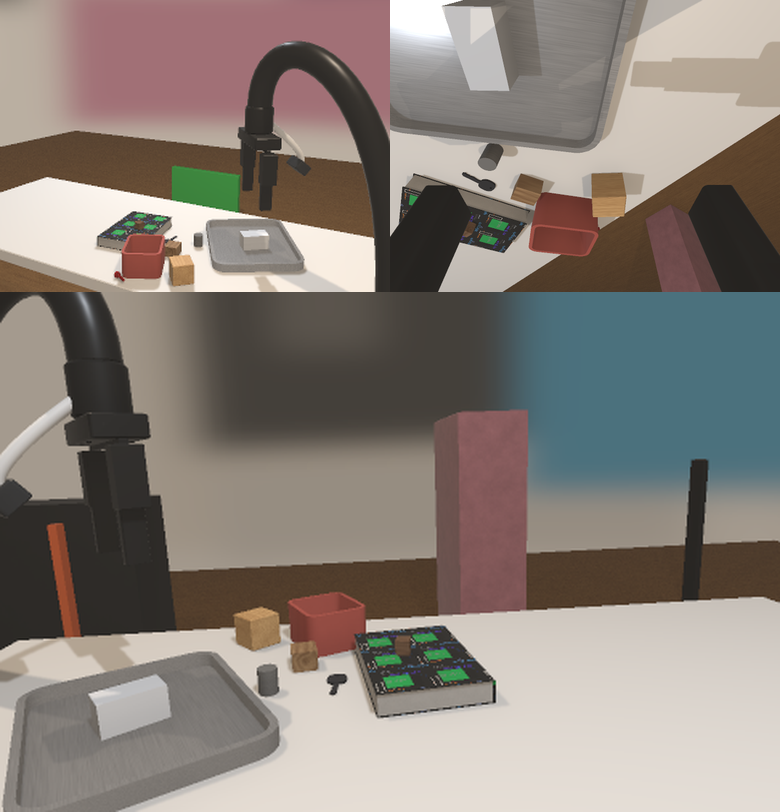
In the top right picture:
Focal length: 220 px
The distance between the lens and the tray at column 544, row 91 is 233 mm.
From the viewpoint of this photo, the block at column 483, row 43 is 170 mm away.
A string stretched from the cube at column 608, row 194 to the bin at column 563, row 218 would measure 82 mm.
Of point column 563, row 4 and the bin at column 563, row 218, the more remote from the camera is the bin at column 563, row 218.
